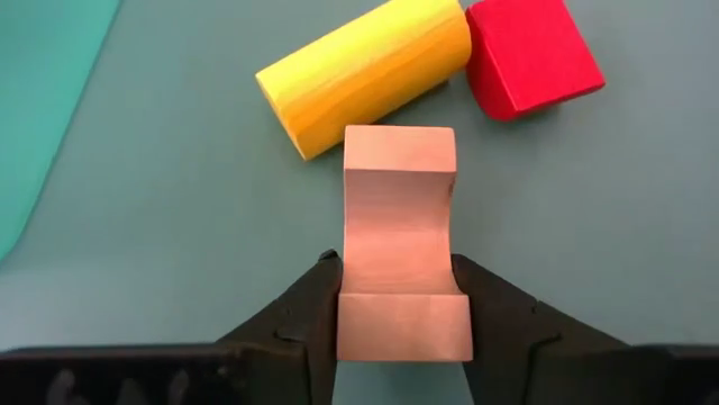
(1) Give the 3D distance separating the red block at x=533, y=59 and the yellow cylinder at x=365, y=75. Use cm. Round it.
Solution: Close to 5 centimetres.
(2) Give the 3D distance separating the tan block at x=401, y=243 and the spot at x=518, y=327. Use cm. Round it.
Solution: Close to 4 centimetres.
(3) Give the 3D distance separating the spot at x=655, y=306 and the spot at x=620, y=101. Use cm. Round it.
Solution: Close to 7 centimetres.
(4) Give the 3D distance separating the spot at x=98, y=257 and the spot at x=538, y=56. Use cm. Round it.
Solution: Close to 15 centimetres.
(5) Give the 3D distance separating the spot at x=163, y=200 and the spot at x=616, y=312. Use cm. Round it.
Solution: Close to 15 centimetres.
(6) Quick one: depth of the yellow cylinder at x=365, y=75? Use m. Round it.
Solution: It's 0.10 metres away.
